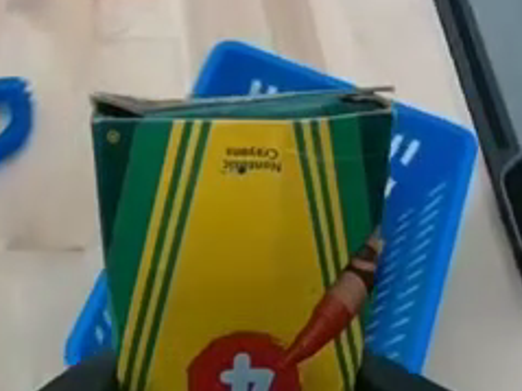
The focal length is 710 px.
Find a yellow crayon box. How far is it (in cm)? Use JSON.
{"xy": [239, 178], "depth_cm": 8.4}
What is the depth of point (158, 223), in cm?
8.7
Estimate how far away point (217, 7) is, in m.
0.373
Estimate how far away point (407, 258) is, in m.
0.280
